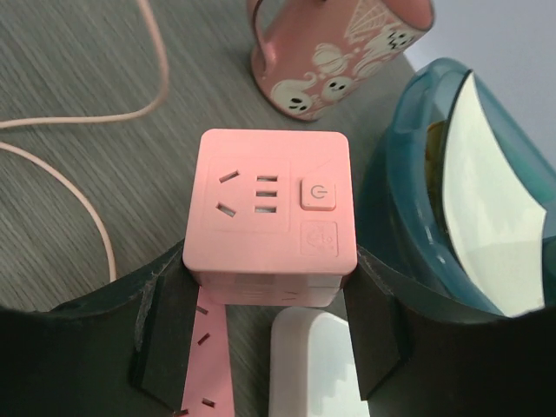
[request] Does pixel 336,213 fall at a range of less than 3 in from the camera? True or false?
[reply] False
[request] how far away is pixel 256,228 from the camera in this shot
Reply in plain English.
[reply] Seen from the camera, pixel 256,228 lies at a depth of 4.5 in.
[request] what is the distance from camera to pixel 281,19 minus the distance to pixel 299,370
Reply in plain English.
[reply] The additional distance from the camera to pixel 281,19, beyond pixel 299,370, is 2.6 in.
[request] What's the spatial distance between pixel 299,370 and pixel 336,213? Reply in plain English.
[reply] Between pixel 299,370 and pixel 336,213, the distance is 3.9 in.
[request] Between pixel 281,19 and pixel 297,41, how far is it? Reply in plain English.
[reply] The estimated distance from pixel 281,19 to pixel 297,41 is 0.9 in.
[request] Tell me whether pixel 297,41 is closer to the camera than pixel 29,249. True or false?
[reply] False
[request] From this vantage point, how far off is pixel 168,36? Reply in plain English.
[reply] Pixel 168,36 lies at roughly 9.8 in from the camera.
